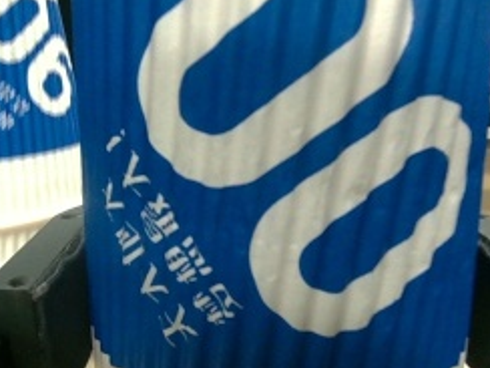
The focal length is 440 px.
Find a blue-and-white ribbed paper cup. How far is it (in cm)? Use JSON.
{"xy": [284, 81], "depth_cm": 4.6}
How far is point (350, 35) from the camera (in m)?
0.045
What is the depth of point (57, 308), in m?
0.069
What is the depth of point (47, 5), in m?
0.150
